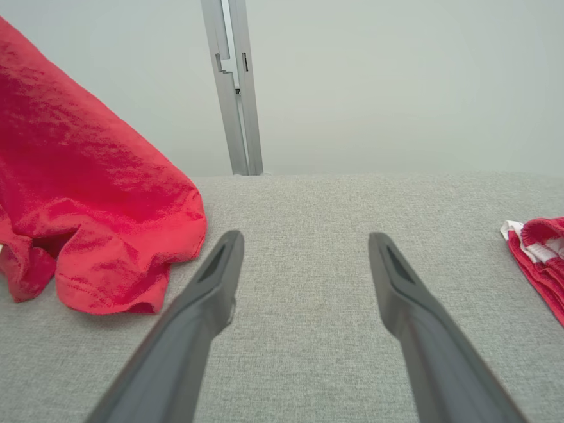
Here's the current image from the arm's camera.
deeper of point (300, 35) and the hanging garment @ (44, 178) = point (300, 35)
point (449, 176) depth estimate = 0.421m
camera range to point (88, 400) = 0.191m
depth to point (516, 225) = 0.283m
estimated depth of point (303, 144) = 0.732m
